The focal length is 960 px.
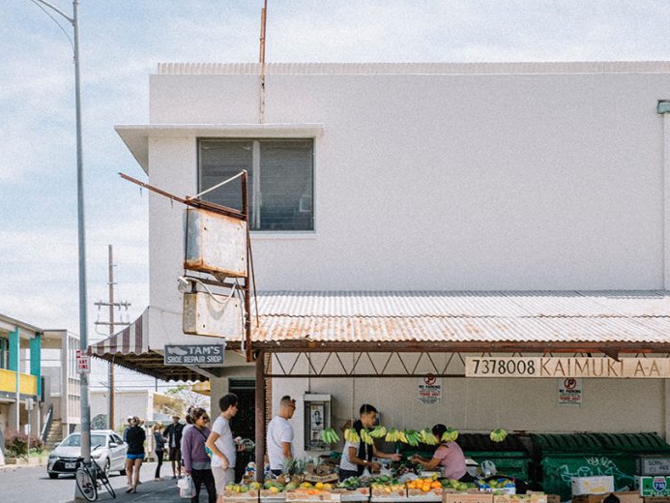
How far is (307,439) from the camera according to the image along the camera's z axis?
15.5 m

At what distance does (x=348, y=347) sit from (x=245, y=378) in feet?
35.2

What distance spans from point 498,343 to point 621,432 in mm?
5316

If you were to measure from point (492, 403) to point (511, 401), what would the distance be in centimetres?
32

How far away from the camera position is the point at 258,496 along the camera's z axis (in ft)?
37.3

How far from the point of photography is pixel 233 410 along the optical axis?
42.0 ft

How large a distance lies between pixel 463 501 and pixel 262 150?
25.2 feet

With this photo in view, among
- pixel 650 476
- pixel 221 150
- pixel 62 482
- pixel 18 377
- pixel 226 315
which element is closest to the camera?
pixel 226 315

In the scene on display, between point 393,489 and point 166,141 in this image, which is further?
point 166,141

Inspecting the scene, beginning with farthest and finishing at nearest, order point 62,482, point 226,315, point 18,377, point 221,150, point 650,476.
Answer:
1. point 18,377
2. point 62,482
3. point 221,150
4. point 650,476
5. point 226,315

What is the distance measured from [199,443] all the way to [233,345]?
2.98 metres

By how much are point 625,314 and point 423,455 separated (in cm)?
377

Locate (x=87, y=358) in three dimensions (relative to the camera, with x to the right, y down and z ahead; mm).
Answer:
(-4684, 2029, 18443)

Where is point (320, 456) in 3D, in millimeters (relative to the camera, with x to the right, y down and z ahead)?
(-228, 3213, 15057)

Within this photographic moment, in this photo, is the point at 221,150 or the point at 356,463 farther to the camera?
the point at 221,150

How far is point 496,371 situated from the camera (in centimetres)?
1193

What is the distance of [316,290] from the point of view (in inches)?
639

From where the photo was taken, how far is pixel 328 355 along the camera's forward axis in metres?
15.8

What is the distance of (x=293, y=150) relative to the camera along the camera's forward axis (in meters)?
16.7

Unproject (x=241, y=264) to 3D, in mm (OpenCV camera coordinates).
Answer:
(-1057, 149, 10943)

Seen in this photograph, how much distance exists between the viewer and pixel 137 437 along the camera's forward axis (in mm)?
20360

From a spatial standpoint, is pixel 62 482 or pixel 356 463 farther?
pixel 62 482

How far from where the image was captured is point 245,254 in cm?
1112
